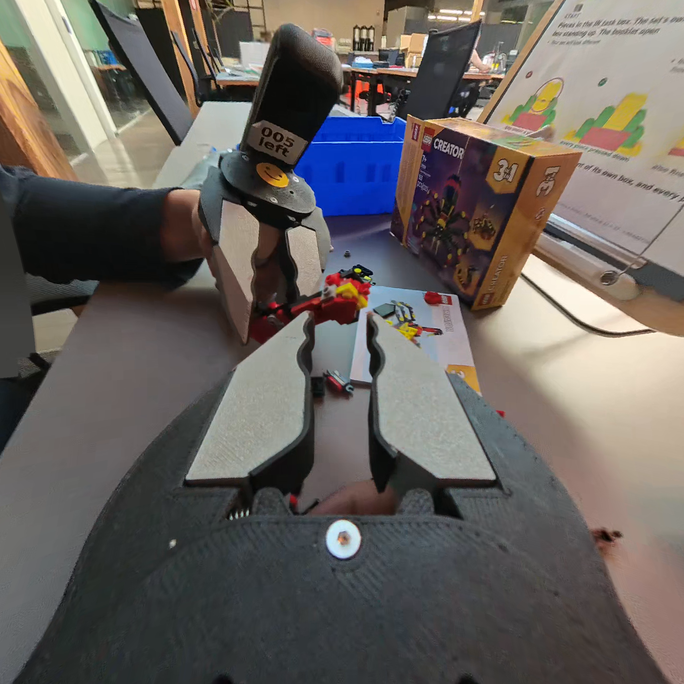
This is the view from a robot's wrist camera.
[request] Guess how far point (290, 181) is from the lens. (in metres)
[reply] 0.235
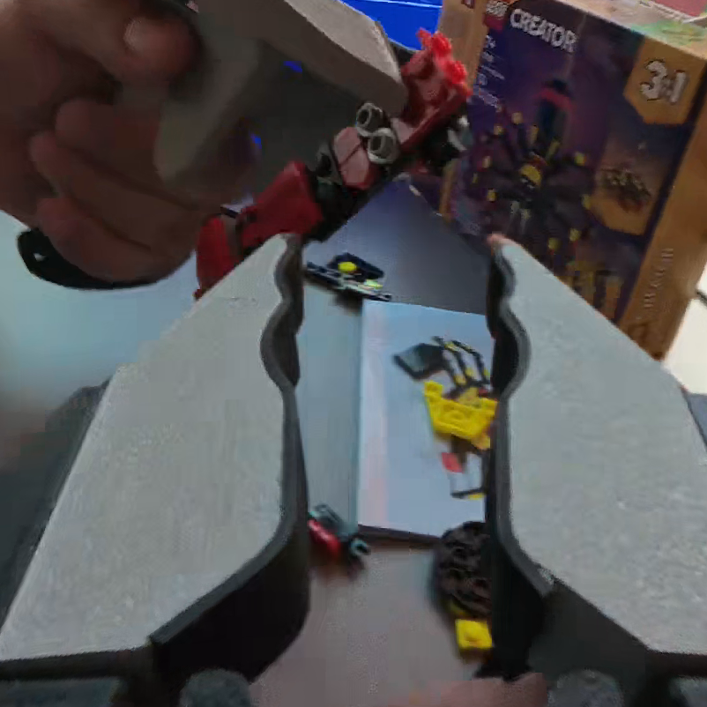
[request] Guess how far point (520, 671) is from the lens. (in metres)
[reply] 0.192
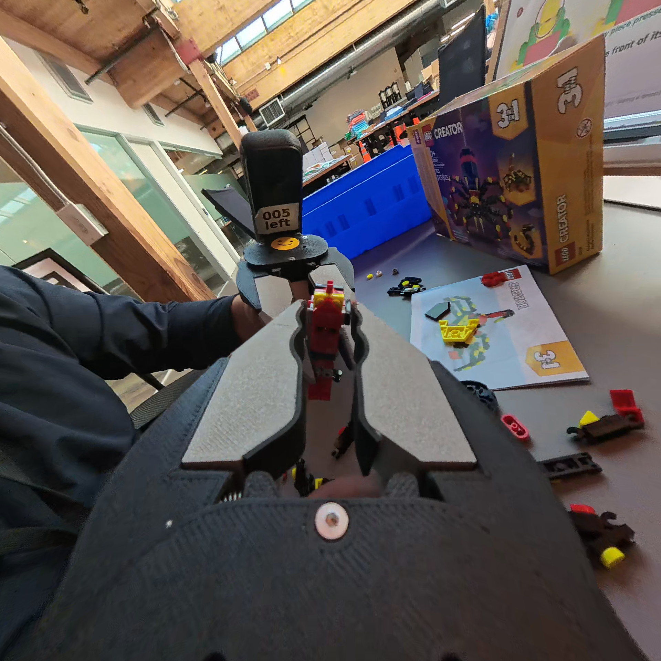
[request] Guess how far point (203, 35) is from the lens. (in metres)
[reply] 3.820
